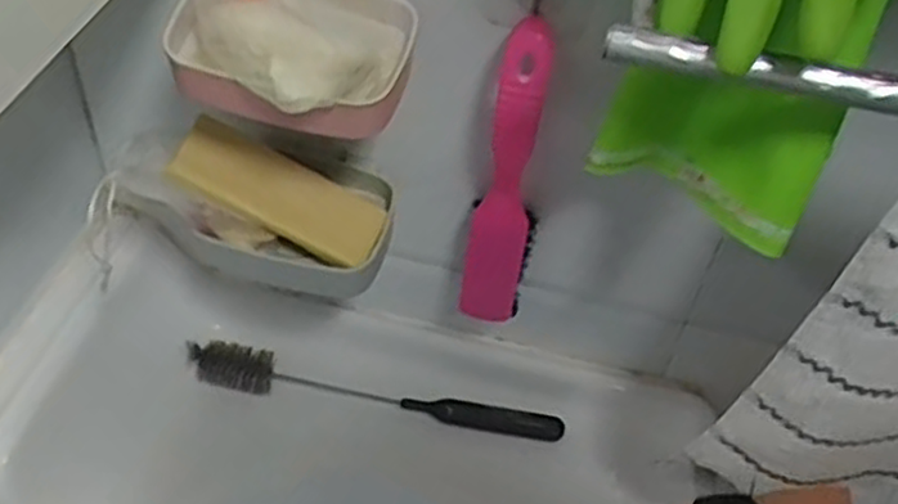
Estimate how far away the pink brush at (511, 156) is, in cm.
57.2
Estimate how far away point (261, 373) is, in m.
0.67
